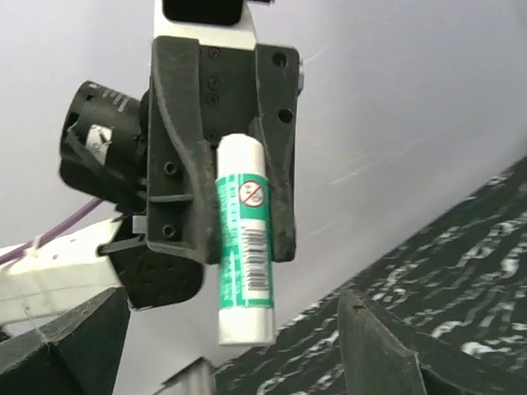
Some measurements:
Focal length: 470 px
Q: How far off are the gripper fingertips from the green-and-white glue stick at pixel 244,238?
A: 2.3 cm
